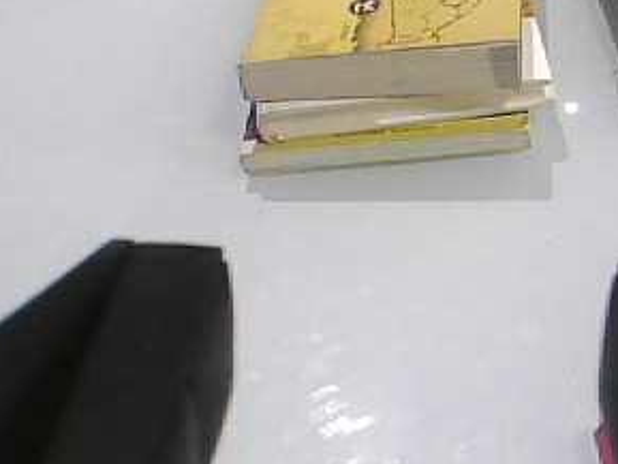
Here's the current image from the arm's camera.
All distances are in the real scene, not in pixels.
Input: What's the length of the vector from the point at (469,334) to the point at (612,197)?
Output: Approximately 108 mm.
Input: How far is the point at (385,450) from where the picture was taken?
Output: I'd estimate 426 mm.
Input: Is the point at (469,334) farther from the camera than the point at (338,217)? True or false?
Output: false
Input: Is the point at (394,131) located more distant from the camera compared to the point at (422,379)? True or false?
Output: true
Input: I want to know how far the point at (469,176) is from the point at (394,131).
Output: About 46 mm apart.
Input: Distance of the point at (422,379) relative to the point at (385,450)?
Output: That's roughly 35 mm.
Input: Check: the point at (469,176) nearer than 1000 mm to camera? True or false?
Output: true
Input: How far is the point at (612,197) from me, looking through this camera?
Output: Maybe 504 mm.
